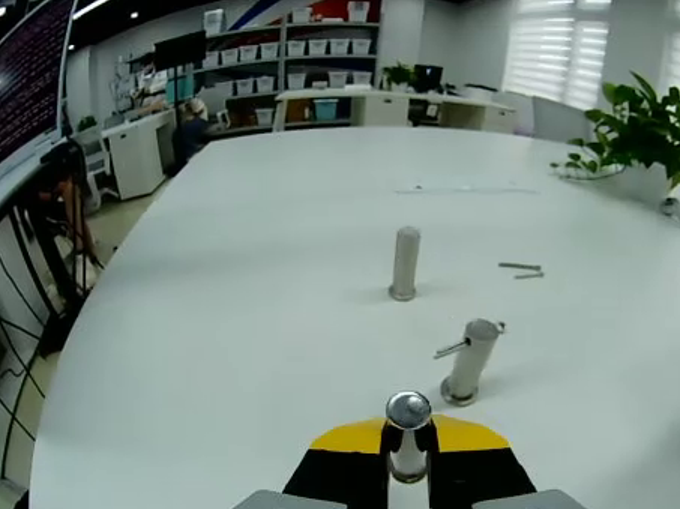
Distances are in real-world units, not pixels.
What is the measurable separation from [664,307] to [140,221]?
0.789 meters

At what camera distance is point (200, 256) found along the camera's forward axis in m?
0.363

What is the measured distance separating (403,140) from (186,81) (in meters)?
3.432

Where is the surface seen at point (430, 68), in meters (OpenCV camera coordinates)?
(0.935, -2.207, 3.161)

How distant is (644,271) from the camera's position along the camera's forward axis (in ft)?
0.993

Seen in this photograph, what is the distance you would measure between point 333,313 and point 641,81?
950mm

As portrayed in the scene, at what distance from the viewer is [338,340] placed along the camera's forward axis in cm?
24.7

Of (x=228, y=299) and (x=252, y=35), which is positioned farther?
(x=252, y=35)

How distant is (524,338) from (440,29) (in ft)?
19.229

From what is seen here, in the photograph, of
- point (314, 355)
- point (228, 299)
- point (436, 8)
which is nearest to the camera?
point (314, 355)

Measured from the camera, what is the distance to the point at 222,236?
1.313 feet

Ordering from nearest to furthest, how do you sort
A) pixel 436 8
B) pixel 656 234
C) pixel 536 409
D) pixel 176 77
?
pixel 536 409 < pixel 656 234 < pixel 176 77 < pixel 436 8

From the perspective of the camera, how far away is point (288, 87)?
456.0 centimetres

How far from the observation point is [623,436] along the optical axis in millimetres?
132

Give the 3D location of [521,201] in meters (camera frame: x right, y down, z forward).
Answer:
(0.310, -0.098, 0.483)

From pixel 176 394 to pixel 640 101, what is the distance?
41.33 inches

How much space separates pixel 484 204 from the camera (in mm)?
465

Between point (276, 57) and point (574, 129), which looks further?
point (276, 57)

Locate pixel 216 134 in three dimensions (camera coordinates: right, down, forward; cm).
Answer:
(-163.5, -153.5, 368.5)

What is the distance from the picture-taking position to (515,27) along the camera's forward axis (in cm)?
288.0

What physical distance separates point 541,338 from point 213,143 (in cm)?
101.5

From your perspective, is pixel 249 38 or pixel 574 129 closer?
pixel 574 129

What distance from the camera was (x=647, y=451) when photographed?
0.371 feet
